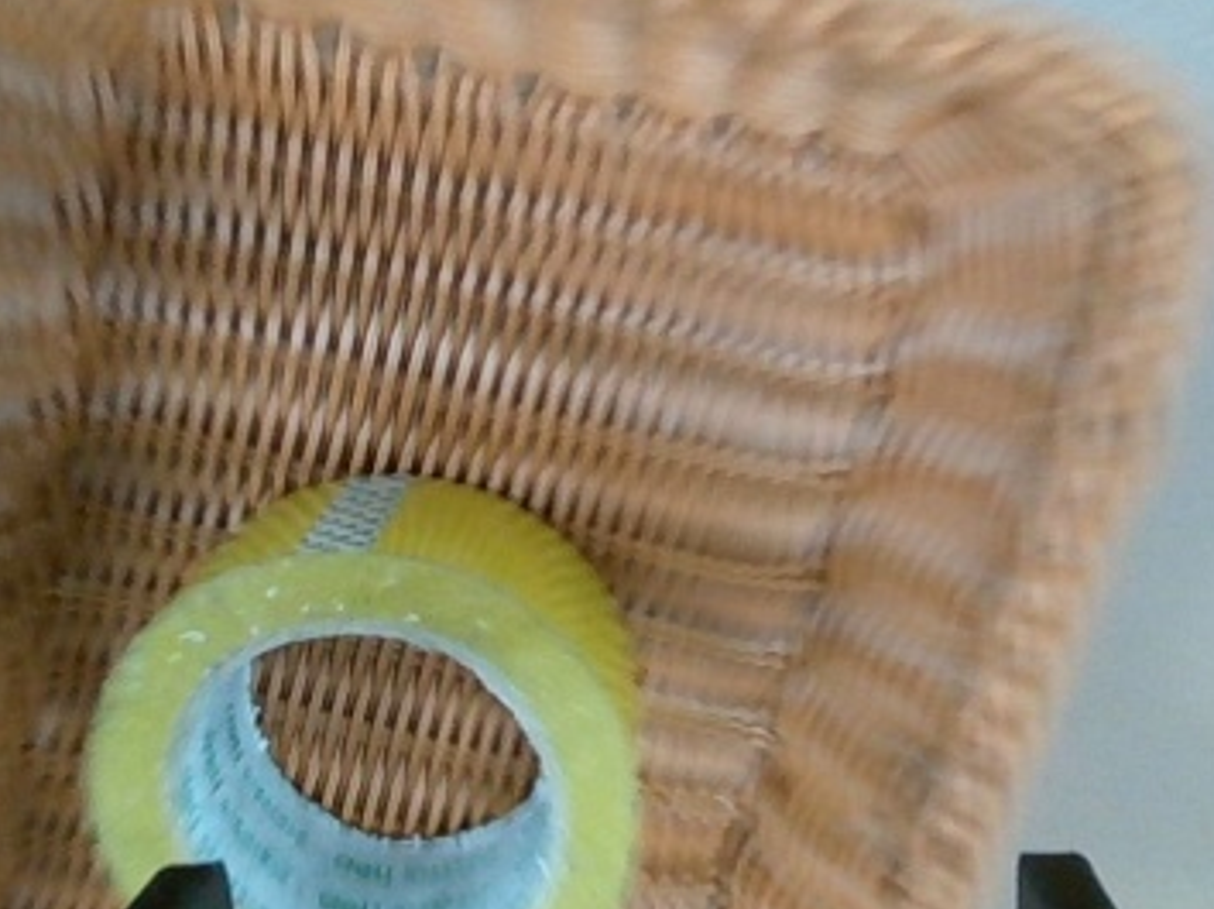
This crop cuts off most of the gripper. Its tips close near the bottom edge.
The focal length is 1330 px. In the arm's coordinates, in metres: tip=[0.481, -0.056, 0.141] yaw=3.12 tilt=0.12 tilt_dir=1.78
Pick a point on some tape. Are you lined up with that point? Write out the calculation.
Tape: pixel (437, 550)
Spot straight below the gripper: (643, 519)
Offset right in the image: about -0.038 m
Offset up in the image: about 0.009 m (as if seen from straight overhead; perspective puts the point's pixel below the landing spot)
Image right, in the arm's axes = (cos(yaw), sin(yaw)) = (cos(3.12), sin(3.12)) = (-1.000, 0.022)
Image up, in the arm's axes = (-sin(yaw), cos(yaw)) = (-0.022, -1.000)
Move = offset right * image right + offset up * image up = -0.038 * (-1.000, 0.022) + 0.009 * (-0.022, -1.000) = (0.038, -0.010) m
New position = tip + move = (0.481, -0.056) + (0.038, -0.010) = (0.519, -0.066) m
Distance to move = sqrt(0.038^2 + (-0.010)^2) = 0.039 m
Lined up (within 0.02 m)? 0.039 >= 0.02, so no
